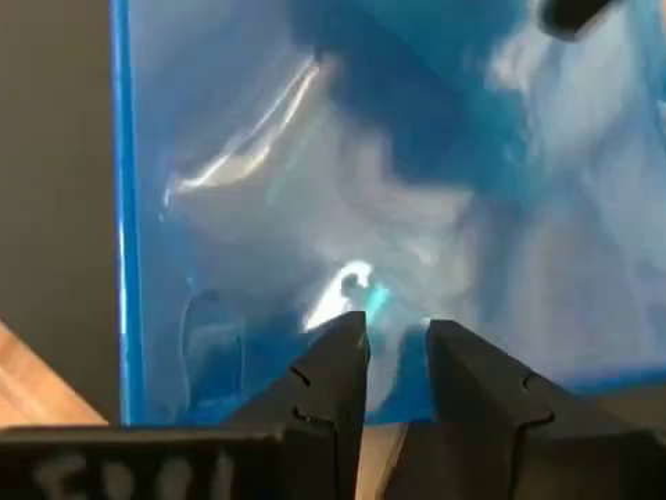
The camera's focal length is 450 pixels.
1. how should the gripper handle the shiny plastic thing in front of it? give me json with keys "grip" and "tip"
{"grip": "gentle pinch on an edge", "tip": "move slowly so the plastic doesn't crease or slip"}
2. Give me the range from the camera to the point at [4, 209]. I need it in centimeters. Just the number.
10.6
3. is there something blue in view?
yes, there's a big blue plastic item in view.
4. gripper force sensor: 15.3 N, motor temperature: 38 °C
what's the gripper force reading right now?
the gripper force sensor reads 15.3 N.
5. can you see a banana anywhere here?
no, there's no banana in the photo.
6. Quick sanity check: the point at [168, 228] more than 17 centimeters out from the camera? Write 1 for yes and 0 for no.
0
